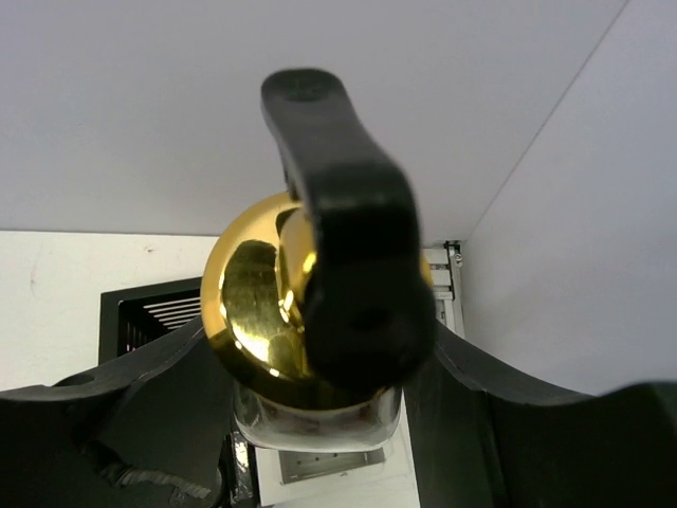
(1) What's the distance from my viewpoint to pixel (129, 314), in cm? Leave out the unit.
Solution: 35
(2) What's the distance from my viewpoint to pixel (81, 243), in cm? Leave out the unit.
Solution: 50
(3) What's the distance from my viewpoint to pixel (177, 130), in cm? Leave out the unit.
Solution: 35
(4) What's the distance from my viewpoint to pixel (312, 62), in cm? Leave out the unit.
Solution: 29
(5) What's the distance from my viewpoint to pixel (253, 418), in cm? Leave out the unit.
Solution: 11
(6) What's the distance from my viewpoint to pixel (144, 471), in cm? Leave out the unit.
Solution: 7
